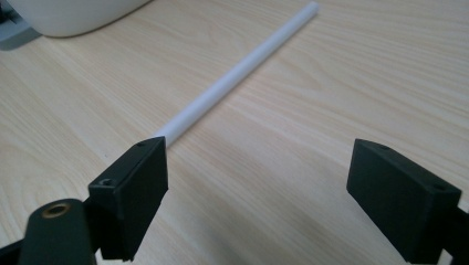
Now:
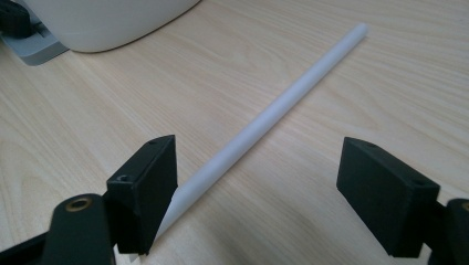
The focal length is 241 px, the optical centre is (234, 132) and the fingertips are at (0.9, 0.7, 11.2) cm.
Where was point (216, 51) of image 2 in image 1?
[181, 31]
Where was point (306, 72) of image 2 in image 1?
[261, 45]
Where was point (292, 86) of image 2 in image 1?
[247, 57]
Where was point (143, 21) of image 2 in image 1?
[112, 6]
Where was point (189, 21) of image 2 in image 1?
[158, 6]
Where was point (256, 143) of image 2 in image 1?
[214, 107]
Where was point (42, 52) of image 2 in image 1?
[14, 37]
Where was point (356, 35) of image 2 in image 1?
[307, 13]
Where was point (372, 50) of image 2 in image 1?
[322, 25]
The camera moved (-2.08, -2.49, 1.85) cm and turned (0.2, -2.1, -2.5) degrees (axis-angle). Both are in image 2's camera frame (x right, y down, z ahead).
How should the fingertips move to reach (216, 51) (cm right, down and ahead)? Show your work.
Same point in image 1: (181, 31)
Lens distortion: small
With the camera's turn undone = (181, 31) rotated by (-0.2, 2.1, 2.5) degrees = (195, 31)
Disparity in x = 195 - 216 = -21 px
Pixels from centre = 195 - 234 = -39 px
Depth = (focal length * move right - pixels from centre * move ahead) / disparity = (241 * (-2.08) - (-39) * 1.85) / (-21) = (-501.28 - (-72.15)) / (-21) = -429.13 / (-21) = 20.4 cm
Right of the camera = (x - centre x) * depth / focal length = (216 - 234) * 20.4 / 241 = -1.5 cm
Down from the camera = (y - centre y) * depth / focal length = (51 - 132) * 20.4 / 241 = -6.9 cm
From the fingertips = (right, down, depth) - fingertips = (-1.5, -6.9, 20.4) - (0.9, 0.7, 11.2) = (-2.4, -7.6, 9.2) cm
Would the fingertips close on that exact spot? no
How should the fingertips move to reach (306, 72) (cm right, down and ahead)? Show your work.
Same point in image 1: (261, 45)
Lens distortion: small
With the camera's turn undone = (261, 45) rotated by (-0.2, 2.1, 2.5) degrees = (274, 47)
Disparity in x = 274 - 306 = -32 px
Pixels from centre = 274 - 234 = 40 px
Depth = (focal length * move right - pixels from centre * move ahead) / disparity = (241 * (-2.08) - 40 * 1.85) / (-32) = (-501.28 - 74) / (-32) = -575.28 / (-32) = 18.0 cm
Right of the camera = (x - centre x) * depth / focal length = (306 - 234) * 18.0 / 241 = 5.4 cm
Down from the camera = (y - centre y) * depth / focal length = (72 - 132) * 18.0 / 241 = -4.5 cm
From the fingertips = (right, down, depth) - fingertips = (5.4, -4.5, 18.0) - (0.9, 0.7, 11.2) = (4.5, -5.2, 6.8) cm
Would the fingertips close on that exact spot? no
